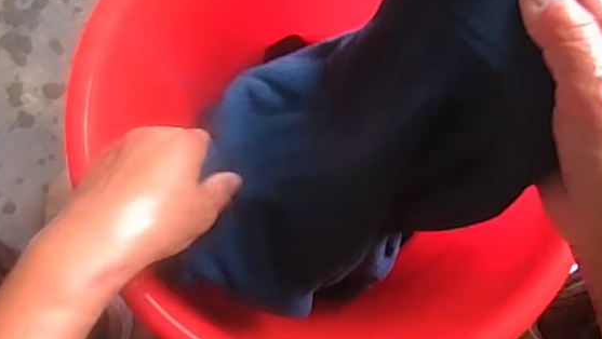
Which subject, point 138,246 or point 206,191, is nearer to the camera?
point 138,246

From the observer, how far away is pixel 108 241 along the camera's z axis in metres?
0.315

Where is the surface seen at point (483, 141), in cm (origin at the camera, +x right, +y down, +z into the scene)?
(8.0, -1.2, 26.8)

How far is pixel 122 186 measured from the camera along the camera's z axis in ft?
1.084

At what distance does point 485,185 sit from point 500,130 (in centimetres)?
3.4

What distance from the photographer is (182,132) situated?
0.372m

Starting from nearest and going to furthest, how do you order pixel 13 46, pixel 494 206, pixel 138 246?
pixel 494 206 < pixel 138 246 < pixel 13 46

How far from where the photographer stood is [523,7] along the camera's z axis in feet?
0.781

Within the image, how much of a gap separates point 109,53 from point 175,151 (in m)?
0.103

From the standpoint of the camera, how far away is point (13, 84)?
763mm

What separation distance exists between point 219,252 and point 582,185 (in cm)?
24.3

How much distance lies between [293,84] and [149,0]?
0.114 meters

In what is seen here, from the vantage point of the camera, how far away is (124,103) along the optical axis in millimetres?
425

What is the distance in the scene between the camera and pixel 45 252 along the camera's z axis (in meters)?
0.306

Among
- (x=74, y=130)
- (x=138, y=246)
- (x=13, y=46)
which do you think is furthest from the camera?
(x=13, y=46)

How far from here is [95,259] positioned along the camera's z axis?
12.18 inches

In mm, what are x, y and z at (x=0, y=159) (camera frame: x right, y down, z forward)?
(-368, -13, 758)

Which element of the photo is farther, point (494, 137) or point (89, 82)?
point (89, 82)

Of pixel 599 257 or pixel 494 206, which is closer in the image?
pixel 599 257

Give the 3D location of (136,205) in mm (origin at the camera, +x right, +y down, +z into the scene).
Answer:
(-86, 19, 326)

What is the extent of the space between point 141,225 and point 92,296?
0.138 feet

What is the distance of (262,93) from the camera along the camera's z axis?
0.424 m

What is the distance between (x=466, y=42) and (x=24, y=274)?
0.234 meters
